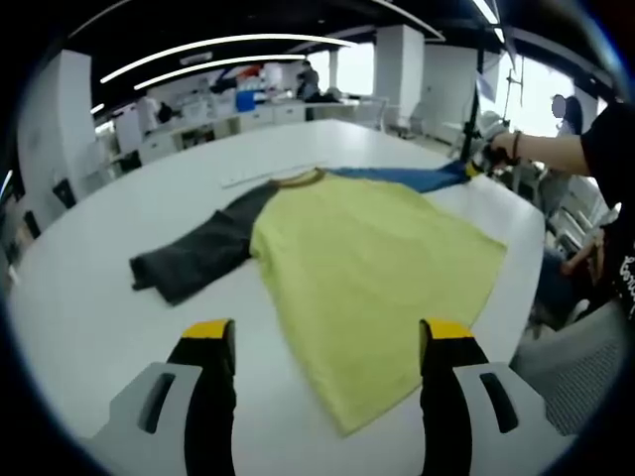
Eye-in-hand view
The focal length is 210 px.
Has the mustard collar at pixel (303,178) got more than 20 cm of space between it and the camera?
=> yes
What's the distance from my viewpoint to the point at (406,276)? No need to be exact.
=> ~24 cm
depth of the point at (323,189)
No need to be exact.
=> ~39 cm
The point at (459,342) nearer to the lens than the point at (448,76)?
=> yes
